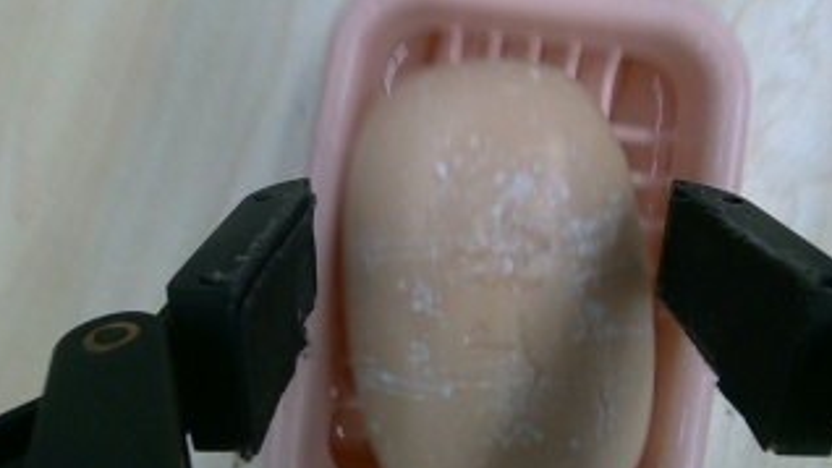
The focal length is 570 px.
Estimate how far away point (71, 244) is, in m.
0.152
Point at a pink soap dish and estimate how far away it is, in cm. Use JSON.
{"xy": [642, 45], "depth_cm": 11.8}
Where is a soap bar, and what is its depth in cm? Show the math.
Location: (498, 288)
Opposite edges: (347, 292), (645, 271)
Size in the image = √((645 − 347)² + (292 − 271)²) = 299 px
Physical size ≈ 4.6 cm
Depth = focal length × physical size / size in the image = 570 × 4.6 / 299 = 8.8 cm
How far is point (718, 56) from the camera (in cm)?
11.1
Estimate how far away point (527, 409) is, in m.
0.093
